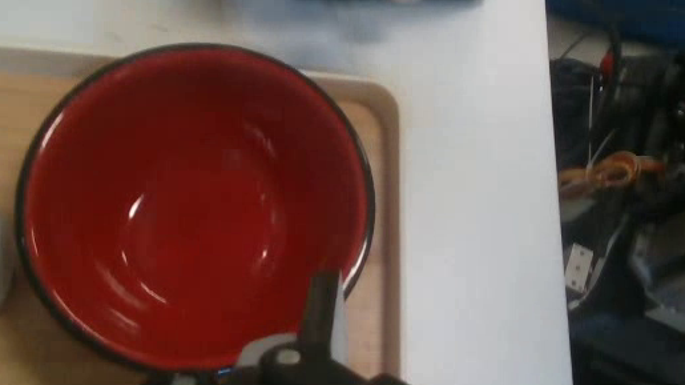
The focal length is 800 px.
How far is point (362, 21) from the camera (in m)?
0.487
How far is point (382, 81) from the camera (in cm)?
47.5
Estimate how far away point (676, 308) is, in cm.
72.9
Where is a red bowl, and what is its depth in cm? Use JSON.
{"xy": [197, 179], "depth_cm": 40.7}
